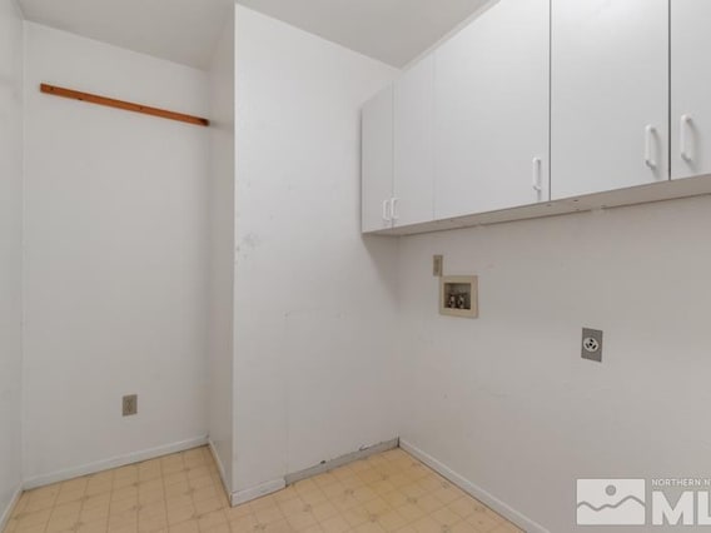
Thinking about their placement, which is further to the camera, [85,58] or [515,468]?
[85,58]

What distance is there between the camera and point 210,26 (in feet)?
6.30

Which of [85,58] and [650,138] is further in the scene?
[85,58]

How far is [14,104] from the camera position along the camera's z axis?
68.7 inches

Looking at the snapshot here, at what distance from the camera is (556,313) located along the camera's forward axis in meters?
1.41

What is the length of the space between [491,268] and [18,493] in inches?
103

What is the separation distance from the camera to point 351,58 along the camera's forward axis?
6.80 ft

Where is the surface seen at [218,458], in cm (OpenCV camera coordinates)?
(-79, 111, 204)

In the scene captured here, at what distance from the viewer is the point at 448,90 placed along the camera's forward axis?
149 cm

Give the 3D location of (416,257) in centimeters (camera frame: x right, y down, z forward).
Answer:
(38, -6, 214)

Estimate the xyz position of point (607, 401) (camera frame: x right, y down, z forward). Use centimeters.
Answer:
(94, 50, 124)

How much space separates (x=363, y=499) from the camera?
1.73m

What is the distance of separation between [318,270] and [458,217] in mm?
851

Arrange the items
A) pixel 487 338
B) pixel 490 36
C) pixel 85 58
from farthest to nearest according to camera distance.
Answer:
pixel 85 58 > pixel 487 338 > pixel 490 36

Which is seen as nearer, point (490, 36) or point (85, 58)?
point (490, 36)

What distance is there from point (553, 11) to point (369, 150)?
3.51 ft

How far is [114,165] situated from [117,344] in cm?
105

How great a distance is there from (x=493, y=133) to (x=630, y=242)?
0.63 meters

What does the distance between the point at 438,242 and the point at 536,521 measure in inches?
54.2

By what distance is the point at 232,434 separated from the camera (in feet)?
5.71

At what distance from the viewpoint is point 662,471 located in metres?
1.12

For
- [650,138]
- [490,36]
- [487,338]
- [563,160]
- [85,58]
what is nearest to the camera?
[650,138]

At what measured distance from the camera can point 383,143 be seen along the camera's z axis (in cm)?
189
